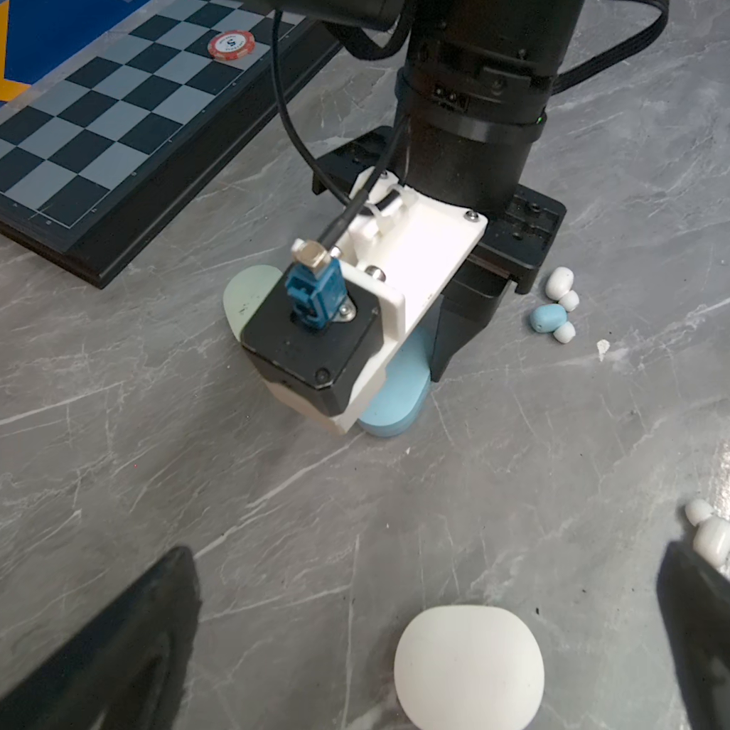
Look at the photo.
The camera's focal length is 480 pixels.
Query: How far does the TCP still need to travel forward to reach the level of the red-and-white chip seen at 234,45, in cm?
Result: around 40.0 cm
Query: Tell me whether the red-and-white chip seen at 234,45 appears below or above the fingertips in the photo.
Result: above
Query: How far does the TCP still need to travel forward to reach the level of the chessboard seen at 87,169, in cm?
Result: around 28.6 cm
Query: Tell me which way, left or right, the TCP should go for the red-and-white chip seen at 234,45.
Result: left
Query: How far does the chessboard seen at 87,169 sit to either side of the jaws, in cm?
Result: left 23.9 cm
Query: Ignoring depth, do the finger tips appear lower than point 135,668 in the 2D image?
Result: no
